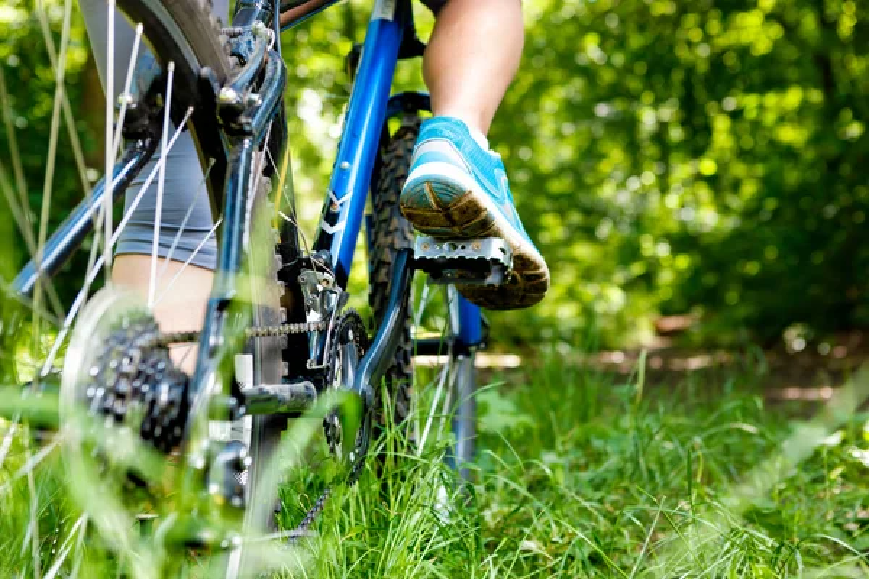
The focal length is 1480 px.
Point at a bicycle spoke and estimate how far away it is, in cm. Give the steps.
Pixel: (103, 258)
Opposite edges: (42, 374), (190, 107)
Size in pixels = √((190 - 42)² + (374 - 107)²) = 305 px
True size ≈ 21.9 cm
Distance = focal length × true size / size in pixels = 1480 × 21.9 / 305 = 106.3 cm
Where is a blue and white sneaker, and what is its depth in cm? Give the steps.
Pixel: (471, 209)
Opposite edges: (422, 126), (530, 304)
Size in pixels = √((530 - 422)² + (304 - 126)²) = 208 px
True size ≈ 20.2 cm
Distance = focal length × true size / size in pixels = 1480 × 20.2 / 208 = 143.7 cm
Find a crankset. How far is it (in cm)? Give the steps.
Pixel: (343, 382)
Opposite edges: (346, 310), (351, 482)
Size in pixels = √((351 - 346)² + (482 - 310)²) = 172 px
True size ≈ 16.0 cm
Distance = focal length × true size / size in pixels = 1480 × 16.0 / 172 = 137.7 cm
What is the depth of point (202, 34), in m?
1.18
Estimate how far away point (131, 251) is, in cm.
142.3
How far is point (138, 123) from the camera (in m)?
1.20
